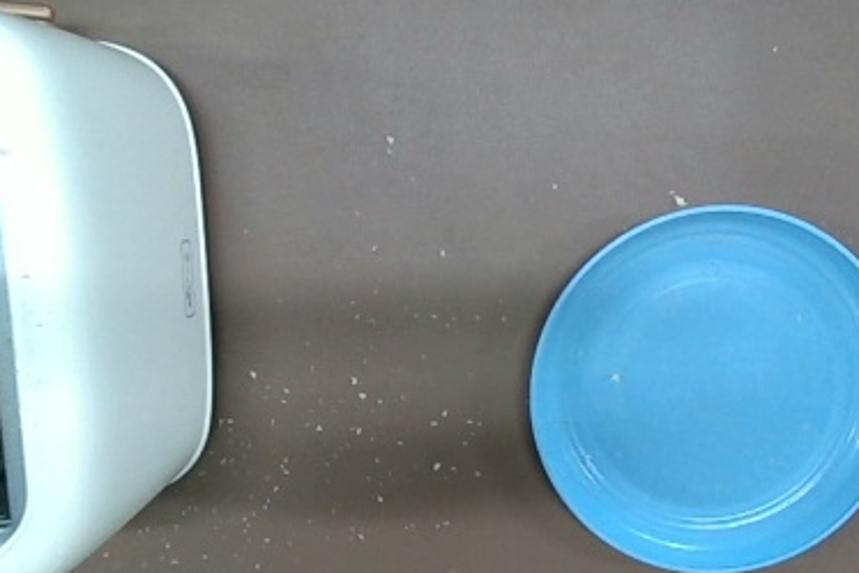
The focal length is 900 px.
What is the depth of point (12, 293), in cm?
30.7
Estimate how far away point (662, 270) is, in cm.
47.1
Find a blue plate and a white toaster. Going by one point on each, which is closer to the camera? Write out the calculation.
Blue plate: pixel (721, 373), depth ≈ 48.2 cm
White toaster: pixel (12, 159), depth ≈ 30.2 cm
Compare the depths: 30.2 < 48.2
Closer: white toaster
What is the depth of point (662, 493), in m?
0.490
